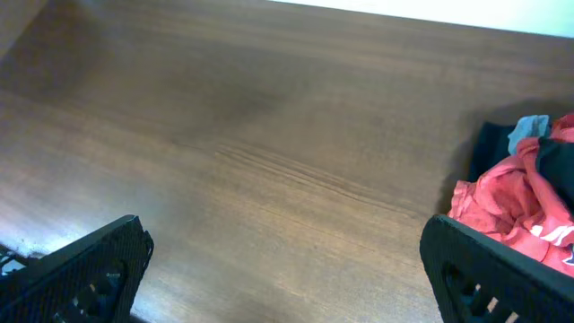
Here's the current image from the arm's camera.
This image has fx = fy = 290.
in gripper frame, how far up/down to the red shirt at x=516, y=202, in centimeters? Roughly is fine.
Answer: down 14cm
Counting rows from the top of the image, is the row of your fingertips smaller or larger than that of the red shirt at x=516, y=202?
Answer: larger
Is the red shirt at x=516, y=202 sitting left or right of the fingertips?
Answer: right
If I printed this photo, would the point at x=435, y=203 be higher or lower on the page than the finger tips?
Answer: higher
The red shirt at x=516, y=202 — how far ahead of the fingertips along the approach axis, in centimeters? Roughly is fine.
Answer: approximately 25cm
